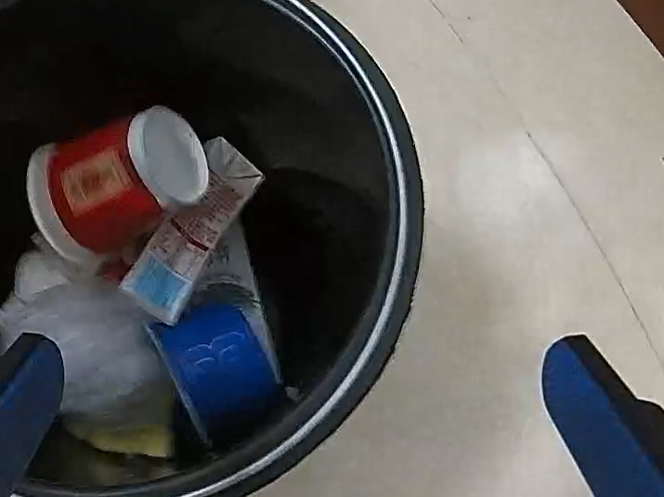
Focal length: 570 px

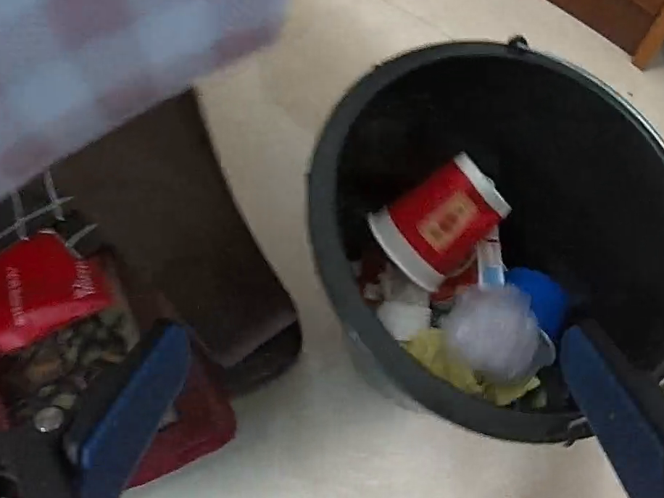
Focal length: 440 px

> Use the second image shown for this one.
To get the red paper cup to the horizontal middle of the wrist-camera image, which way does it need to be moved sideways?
Left
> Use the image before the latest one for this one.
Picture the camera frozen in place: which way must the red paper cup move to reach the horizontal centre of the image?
Right
